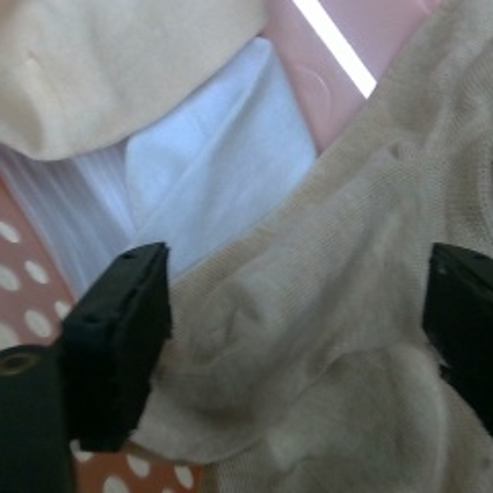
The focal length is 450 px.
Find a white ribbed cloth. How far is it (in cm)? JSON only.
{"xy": [214, 175], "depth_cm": 12.8}
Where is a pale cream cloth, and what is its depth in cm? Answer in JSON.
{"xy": [79, 62], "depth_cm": 13.0}
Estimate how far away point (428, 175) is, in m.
0.125
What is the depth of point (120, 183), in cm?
14.8
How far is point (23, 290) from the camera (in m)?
0.122
